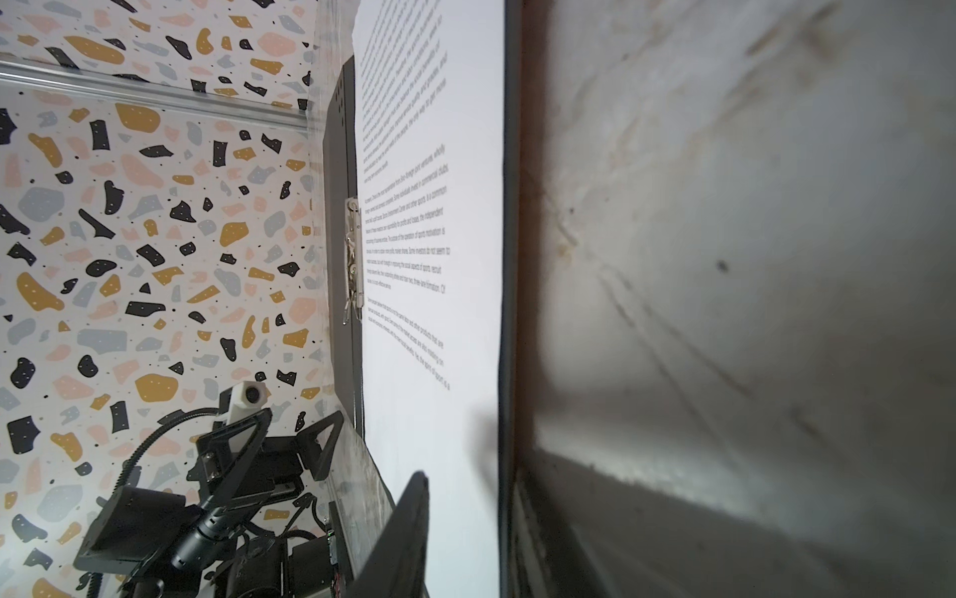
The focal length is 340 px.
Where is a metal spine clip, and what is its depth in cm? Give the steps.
Position in the image: (353, 215)
Opposite edges: (353, 312), (355, 197)
Size in pixels = √((355 - 353)² + (312 - 197)²) = 115 px
Actual size ≈ 9.5 cm
Distance from the camera = focal length × actual size / size in pixels = 340 × 9.5 / 115 = 28.1 cm
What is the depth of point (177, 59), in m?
0.597
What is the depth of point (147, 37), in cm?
54.6
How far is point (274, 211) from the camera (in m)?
0.764
